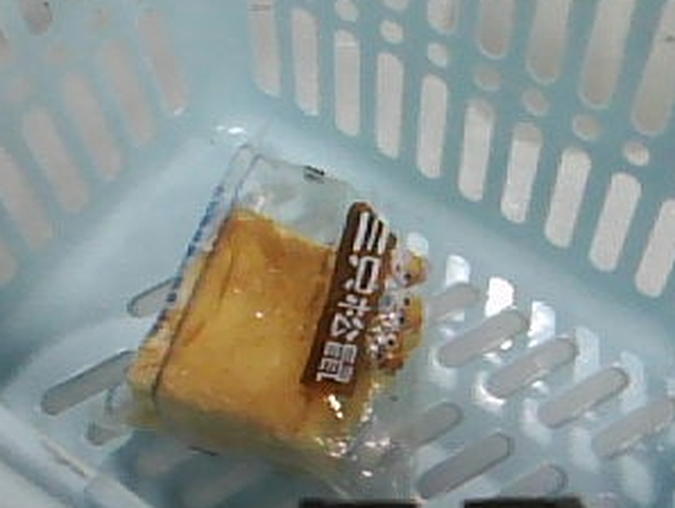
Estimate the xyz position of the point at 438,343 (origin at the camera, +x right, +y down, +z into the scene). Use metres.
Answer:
(0.038, 0.033, 0.415)

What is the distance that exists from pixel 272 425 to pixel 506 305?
0.368 feet

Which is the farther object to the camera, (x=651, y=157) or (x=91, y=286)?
(x=91, y=286)

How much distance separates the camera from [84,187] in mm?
424

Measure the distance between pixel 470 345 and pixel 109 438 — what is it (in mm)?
134

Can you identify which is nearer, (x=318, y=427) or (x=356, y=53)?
(x=318, y=427)

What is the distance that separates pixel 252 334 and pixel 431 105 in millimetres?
106

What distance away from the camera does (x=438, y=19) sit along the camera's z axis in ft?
1.214

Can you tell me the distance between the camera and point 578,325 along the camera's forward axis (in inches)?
16.31

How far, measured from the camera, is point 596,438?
1.283 ft

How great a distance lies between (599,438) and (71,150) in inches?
8.46

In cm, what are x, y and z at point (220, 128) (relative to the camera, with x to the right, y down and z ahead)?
(-4.8, -5.1, 46.5)

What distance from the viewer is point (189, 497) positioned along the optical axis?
1.272 feet

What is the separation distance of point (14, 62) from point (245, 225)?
0.294ft

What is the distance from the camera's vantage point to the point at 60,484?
0.710 feet

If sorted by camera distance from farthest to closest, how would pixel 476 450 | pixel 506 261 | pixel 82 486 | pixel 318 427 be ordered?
pixel 506 261
pixel 476 450
pixel 318 427
pixel 82 486

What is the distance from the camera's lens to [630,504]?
37.8 centimetres

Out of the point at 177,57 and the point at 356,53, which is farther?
the point at 177,57

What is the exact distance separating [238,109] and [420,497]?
0.581 feet

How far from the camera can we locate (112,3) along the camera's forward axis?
0.392 meters

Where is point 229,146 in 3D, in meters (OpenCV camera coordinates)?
(-0.044, -0.044, 0.465)

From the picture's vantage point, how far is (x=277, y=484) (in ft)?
1.274

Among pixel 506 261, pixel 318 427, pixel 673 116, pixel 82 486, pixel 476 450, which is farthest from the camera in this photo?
pixel 506 261
